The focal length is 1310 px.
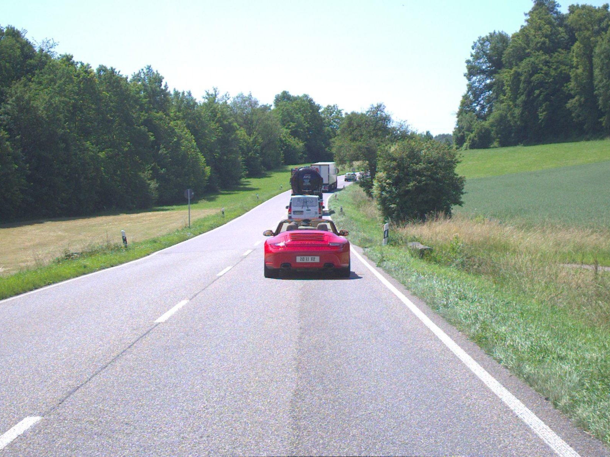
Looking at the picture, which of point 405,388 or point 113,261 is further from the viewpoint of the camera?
point 113,261

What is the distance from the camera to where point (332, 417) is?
9.73 m

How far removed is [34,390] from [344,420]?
326 cm

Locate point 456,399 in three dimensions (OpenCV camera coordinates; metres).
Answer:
(1.23, 1.39, 10.63)

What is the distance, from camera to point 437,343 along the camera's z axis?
15.1 metres

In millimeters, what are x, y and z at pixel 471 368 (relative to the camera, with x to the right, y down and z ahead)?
(1625, 1366, 12777)

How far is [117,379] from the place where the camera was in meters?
12.0

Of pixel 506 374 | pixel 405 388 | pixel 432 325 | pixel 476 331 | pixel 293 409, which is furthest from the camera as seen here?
pixel 432 325

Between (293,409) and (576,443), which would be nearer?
(576,443)

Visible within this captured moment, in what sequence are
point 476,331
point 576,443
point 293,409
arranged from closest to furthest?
1. point 576,443
2. point 293,409
3. point 476,331

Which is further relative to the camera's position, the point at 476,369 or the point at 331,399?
the point at 476,369

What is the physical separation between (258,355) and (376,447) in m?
5.39

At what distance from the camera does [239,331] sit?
651 inches

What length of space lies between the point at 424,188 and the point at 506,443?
6625 cm

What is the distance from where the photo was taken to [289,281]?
88.9ft

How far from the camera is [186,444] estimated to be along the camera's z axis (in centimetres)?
860

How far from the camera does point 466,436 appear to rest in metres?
8.86

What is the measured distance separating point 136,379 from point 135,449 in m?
3.37

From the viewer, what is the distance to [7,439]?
9007 millimetres

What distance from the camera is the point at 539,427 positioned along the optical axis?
9.27m

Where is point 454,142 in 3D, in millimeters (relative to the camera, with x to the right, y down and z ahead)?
(8857, -5098, 77356)

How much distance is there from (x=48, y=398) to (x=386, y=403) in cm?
281

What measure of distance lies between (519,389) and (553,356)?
1.16 metres
